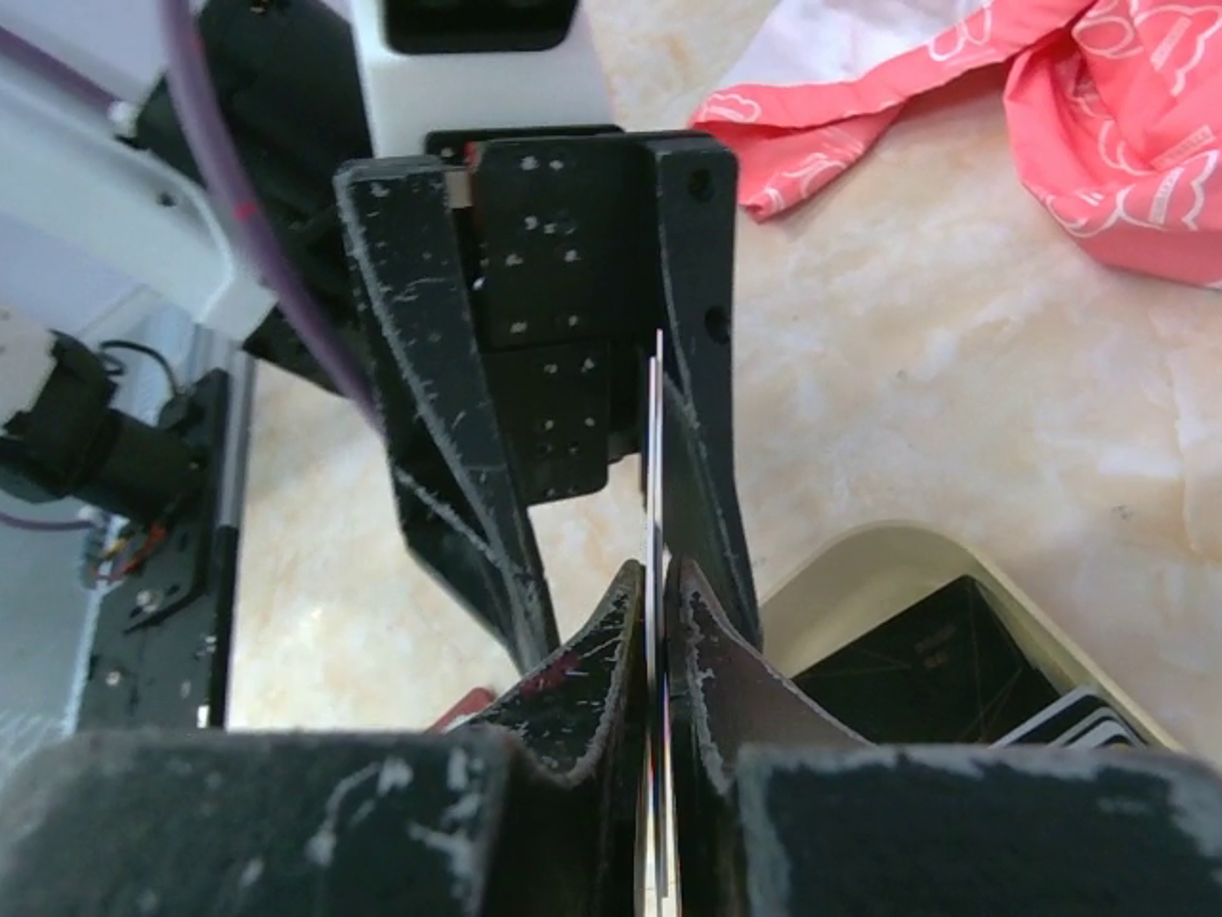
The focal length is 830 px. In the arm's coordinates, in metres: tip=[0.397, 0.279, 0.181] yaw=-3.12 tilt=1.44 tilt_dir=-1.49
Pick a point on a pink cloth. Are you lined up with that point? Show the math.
Pink cloth: pixel (1154, 138)
Spot straight below the gripper: (887, 758)
Offset right in the picture ~ 0.133 m
Offset up in the picture ~ 0.187 m
Picture right, in the arm's axes = (cos(yaw), sin(yaw)) = (cos(-3.12), sin(-3.12)) = (-1.000, -0.022)
Picture up, in the arm's axes = (-sin(yaw), cos(yaw)) = (0.022, -1.000)
Move = offset right * picture right + offset up * picture up = 0.133 * (-1.000, -0.022) + 0.187 * (0.022, -1.000) = (-0.129, -0.190) m
Goal = tip + move = (0.397, 0.279) + (-0.129, -0.190) = (0.268, 0.089) m
Distance to move = sqrt((-0.129)**2 + (-0.190)**2) = 0.230 m
Lined up (within 0.02 m)? 0.230 >= 0.02, so no
